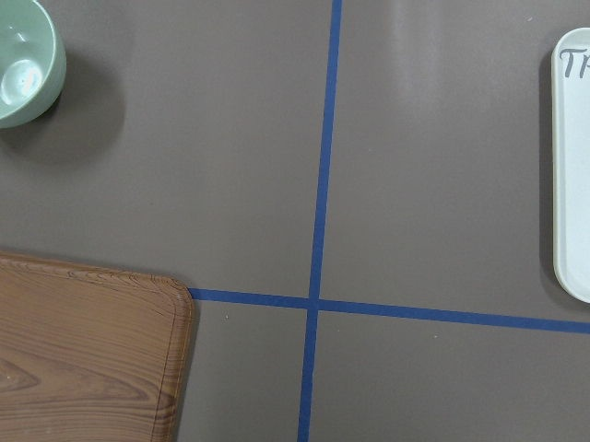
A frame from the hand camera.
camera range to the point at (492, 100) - 42.2 centimetres.
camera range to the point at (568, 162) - 40.8 centimetres.
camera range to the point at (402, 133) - 42.0 centimetres.
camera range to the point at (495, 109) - 42.0 centimetres.
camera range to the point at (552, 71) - 42.1 centimetres.
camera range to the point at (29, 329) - 38.4 centimetres.
